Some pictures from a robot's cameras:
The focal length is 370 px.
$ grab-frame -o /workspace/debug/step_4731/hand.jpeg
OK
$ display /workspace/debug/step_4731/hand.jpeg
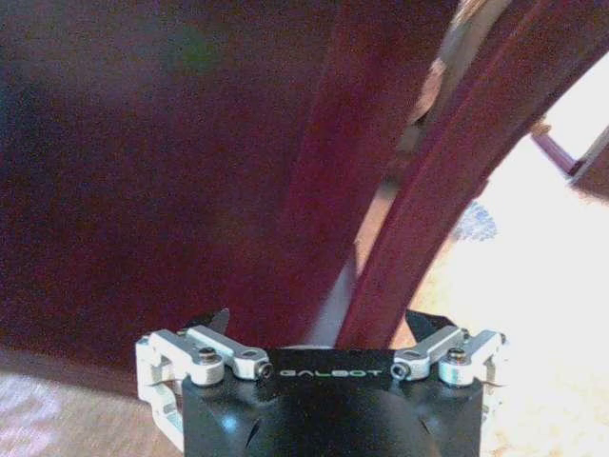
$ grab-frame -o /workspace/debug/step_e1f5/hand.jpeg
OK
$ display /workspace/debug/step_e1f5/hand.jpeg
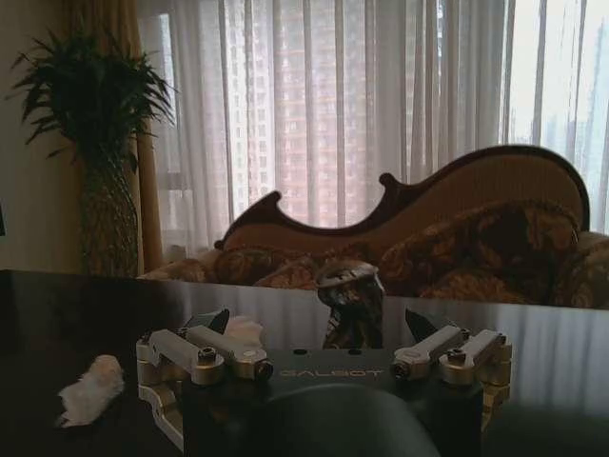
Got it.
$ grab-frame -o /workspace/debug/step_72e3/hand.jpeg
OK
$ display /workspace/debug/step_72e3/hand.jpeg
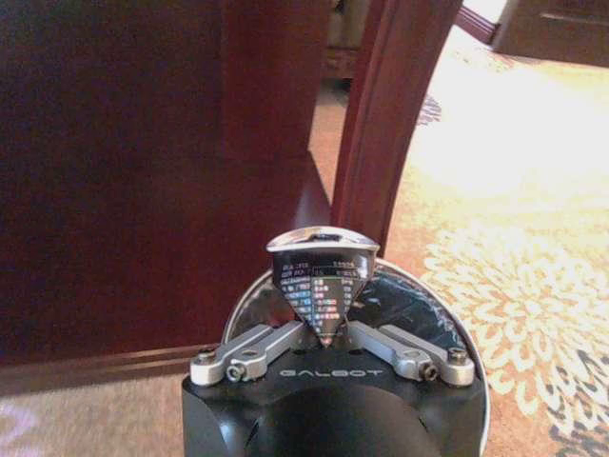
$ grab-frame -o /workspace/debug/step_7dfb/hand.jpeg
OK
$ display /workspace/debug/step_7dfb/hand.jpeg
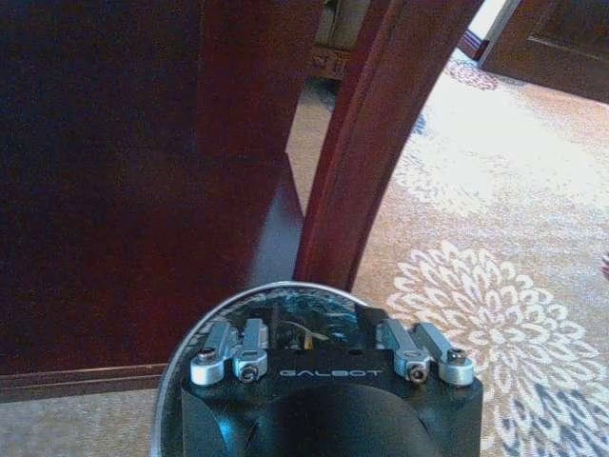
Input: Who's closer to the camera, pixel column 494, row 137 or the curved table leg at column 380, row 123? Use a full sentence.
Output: Measured from the camera, the closer of pixel column 494, row 137 and the curved table leg at column 380, row 123 is the curved table leg at column 380, row 123.
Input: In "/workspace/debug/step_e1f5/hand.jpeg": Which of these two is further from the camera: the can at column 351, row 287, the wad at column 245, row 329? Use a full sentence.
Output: Between the can at column 351, row 287 and the wad at column 245, row 329, the one lying at greater depth is the wad.
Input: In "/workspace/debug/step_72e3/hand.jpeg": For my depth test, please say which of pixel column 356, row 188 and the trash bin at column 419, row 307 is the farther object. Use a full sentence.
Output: Out of pixel column 356, row 188 and the trash bin at column 419, row 307, the one further from the camera is pixel column 356, row 188.
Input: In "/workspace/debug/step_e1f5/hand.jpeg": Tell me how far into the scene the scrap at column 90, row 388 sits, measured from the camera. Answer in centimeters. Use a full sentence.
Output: In camera coordinates, the scrap at column 90, row 388 has a depth of 28.9 cm.
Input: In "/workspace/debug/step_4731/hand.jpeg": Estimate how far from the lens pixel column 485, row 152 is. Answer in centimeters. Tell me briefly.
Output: Pixel column 485, row 152 sits 34.0 cm from the camera.
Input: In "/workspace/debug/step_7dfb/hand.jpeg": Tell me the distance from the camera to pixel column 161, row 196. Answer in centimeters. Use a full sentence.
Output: Measured from the camera, pixel column 161, row 196 is 62.5 cm away.
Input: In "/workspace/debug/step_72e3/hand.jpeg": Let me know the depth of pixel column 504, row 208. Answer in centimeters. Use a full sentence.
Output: Judging by eye, pixel column 504, row 208 is 90.1 cm from the camera.
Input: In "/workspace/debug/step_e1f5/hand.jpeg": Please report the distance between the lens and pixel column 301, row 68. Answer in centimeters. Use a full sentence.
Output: Looking through the camera, pixel column 301, row 68 is about 229.2 cm away.
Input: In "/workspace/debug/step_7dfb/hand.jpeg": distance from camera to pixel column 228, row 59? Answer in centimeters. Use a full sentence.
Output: From where the picture was taken, pixel column 228, row 59 is about 59.7 cm away.
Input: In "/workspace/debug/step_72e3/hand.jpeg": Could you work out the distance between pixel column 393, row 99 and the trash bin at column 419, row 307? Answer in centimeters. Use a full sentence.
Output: The vector from pixel column 393, row 99 to the trash bin at column 419, row 307 has a length of 20.1 cm.
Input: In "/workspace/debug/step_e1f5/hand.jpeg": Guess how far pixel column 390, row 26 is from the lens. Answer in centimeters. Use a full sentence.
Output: Seen from the camera, pixel column 390, row 26 lies at a depth of 213.2 cm.
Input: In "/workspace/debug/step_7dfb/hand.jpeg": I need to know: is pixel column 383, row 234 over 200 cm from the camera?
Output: nope
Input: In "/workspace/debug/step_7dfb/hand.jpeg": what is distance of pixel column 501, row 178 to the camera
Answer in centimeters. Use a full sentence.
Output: Pixel column 501, row 178 appears at a camera distance of 109.6 cm.
